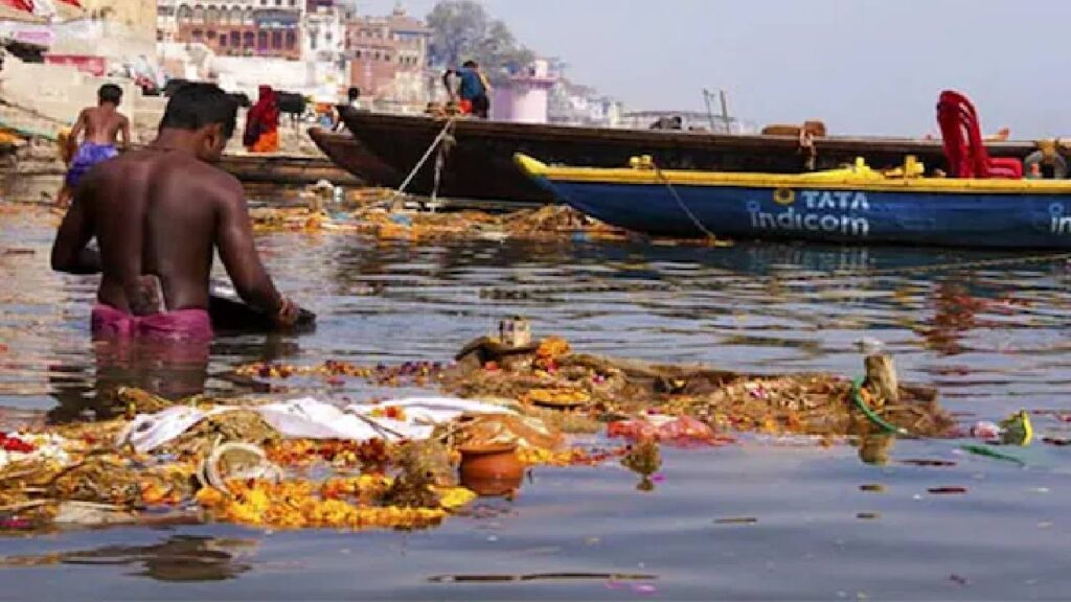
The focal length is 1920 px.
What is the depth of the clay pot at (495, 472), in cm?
616.4
